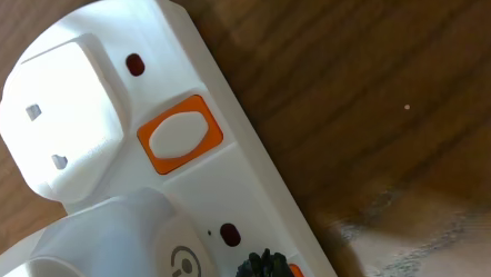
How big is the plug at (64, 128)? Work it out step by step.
Actual size ≈ 4.5 cm
Edges: (28, 60), (95, 186)
Apparent size = √((95 - 28)² + (186 - 60)²) = 143 px
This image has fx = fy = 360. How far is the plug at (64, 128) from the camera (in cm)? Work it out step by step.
Depth = focal length · actual size / apparent size = 360 · 4.5 / 143 = 11.3 cm
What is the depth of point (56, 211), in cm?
16.2
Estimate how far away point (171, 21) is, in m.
0.10
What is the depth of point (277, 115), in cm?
11.6
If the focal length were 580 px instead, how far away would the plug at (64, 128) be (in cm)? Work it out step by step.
Depth = focal length · actual size / apparent size = 580 · 4.5 / 143 = 18.3 cm
